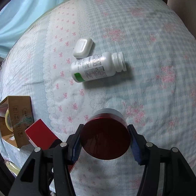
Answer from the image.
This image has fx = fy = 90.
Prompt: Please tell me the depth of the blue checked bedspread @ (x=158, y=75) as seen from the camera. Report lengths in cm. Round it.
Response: The depth is 16 centimetres.

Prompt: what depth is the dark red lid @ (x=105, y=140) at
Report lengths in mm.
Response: I'd say 87 millimetres.

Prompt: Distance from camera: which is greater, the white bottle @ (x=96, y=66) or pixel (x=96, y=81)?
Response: It's pixel (x=96, y=81).

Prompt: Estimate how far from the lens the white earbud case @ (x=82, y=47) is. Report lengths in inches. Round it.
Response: The white earbud case @ (x=82, y=47) sits about 8 inches away.

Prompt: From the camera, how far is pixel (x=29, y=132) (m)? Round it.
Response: Pixel (x=29, y=132) sits about 0.13 metres away.

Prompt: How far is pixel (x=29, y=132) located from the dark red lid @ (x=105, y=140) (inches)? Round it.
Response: It comes to 6 inches.

